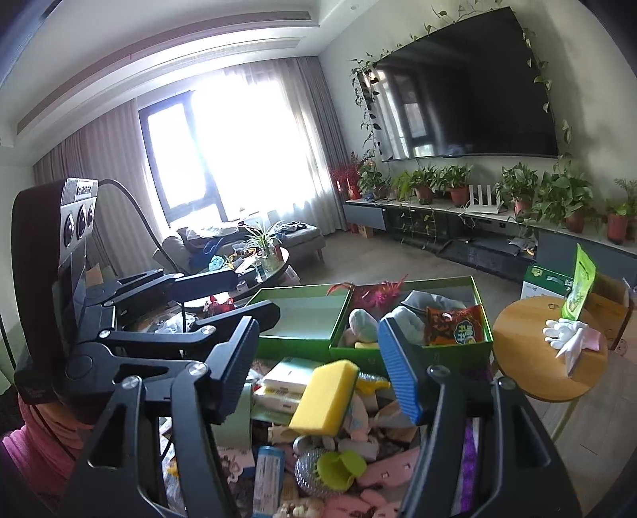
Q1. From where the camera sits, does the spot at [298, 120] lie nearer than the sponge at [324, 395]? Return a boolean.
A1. False

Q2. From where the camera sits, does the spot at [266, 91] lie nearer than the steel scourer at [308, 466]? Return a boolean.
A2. False

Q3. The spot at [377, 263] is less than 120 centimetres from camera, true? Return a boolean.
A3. False

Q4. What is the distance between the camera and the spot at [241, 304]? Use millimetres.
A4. 1068 millimetres from the camera.

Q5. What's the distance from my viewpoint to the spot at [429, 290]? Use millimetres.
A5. The depth is 505 millimetres.

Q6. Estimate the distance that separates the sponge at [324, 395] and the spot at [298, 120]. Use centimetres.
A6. About 292.3 centimetres, straight-line.

